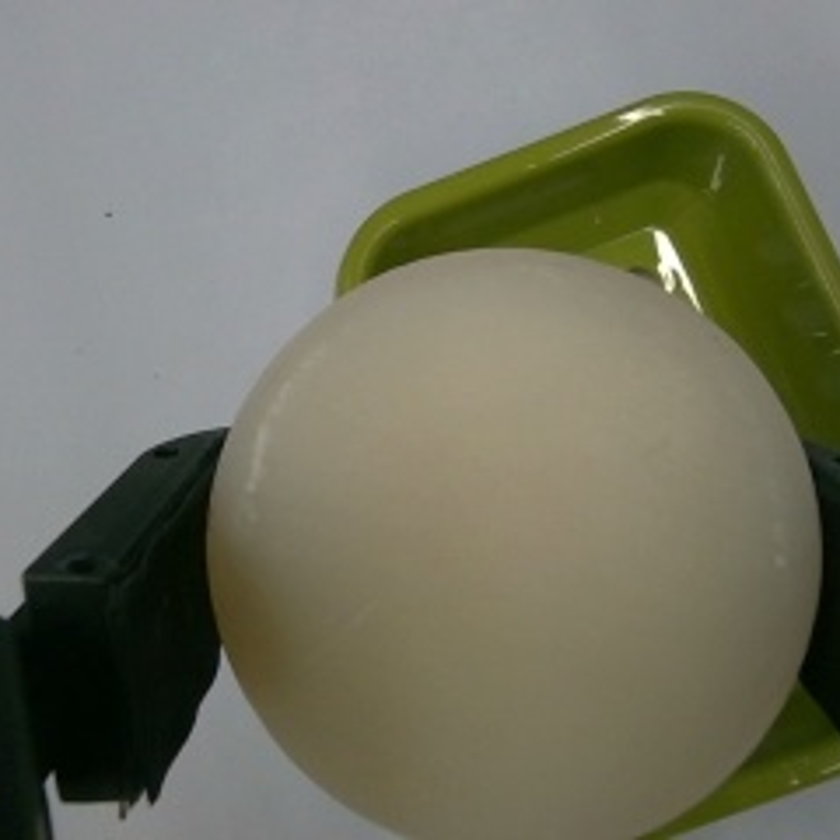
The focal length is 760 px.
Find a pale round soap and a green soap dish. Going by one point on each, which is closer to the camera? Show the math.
Pale round soap: at (516, 540), depth ≈ 7.3 cm
Green soap dish: at (659, 190), depth ≈ 16.6 cm
Compare the depths: 7.3 < 16.6
Closer: pale round soap
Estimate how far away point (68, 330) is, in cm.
19.5
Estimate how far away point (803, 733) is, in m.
0.134
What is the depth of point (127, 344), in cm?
19.3
